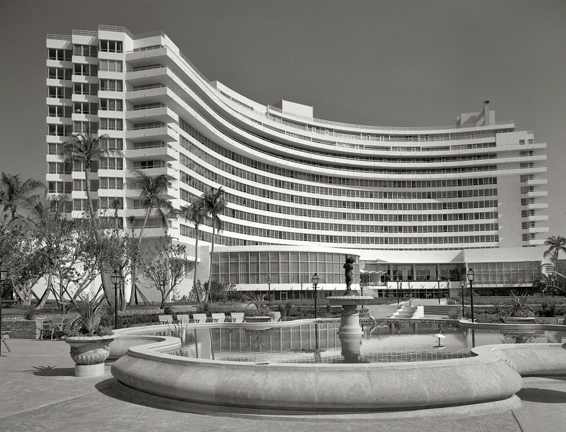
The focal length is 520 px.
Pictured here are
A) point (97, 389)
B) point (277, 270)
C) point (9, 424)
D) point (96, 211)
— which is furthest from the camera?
point (277, 270)

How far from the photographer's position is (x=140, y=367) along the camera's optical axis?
37.7 ft

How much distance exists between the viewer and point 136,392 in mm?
11517

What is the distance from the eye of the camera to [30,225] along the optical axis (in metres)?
48.4

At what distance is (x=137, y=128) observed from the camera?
72321mm

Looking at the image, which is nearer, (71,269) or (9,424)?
(9,424)

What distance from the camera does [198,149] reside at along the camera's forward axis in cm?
7972

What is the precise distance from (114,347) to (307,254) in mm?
60026

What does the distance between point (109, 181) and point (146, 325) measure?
147ft

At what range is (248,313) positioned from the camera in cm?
3105

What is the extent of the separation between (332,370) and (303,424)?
115 centimetres

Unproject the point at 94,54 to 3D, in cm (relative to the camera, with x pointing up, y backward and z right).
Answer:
(2284, -7417, -2677)

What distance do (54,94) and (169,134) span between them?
19.6m

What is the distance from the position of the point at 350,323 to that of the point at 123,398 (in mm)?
9292

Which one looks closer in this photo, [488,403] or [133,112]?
[488,403]

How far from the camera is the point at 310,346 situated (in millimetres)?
16970

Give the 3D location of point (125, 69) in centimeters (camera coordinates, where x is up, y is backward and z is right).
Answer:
(1995, -7137, -2145)

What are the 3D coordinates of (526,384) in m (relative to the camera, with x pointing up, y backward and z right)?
(-4.05, -12.43, 5.84)

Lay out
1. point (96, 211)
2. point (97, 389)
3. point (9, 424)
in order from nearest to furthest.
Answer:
point (9, 424)
point (97, 389)
point (96, 211)

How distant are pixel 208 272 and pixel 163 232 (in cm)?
1223

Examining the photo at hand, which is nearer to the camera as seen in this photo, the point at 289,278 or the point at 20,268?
the point at 20,268

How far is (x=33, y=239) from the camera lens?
4486cm

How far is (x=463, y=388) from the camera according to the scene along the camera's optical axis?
952 cm
